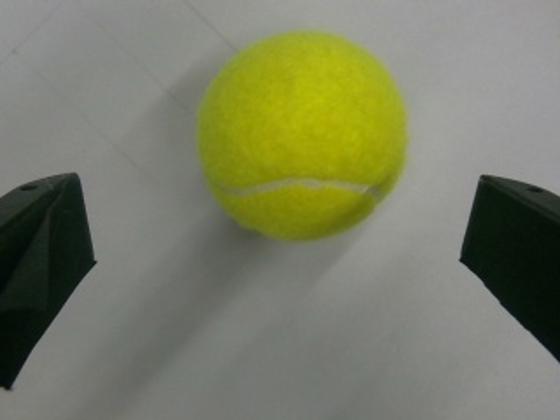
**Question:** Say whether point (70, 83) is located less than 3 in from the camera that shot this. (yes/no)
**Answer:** No

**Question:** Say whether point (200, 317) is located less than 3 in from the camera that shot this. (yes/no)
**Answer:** No

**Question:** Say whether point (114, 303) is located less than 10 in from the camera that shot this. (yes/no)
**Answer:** Yes

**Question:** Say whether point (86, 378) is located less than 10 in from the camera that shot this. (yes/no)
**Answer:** Yes

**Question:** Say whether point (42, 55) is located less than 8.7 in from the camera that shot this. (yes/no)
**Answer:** Yes

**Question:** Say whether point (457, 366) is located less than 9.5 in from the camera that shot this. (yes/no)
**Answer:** Yes

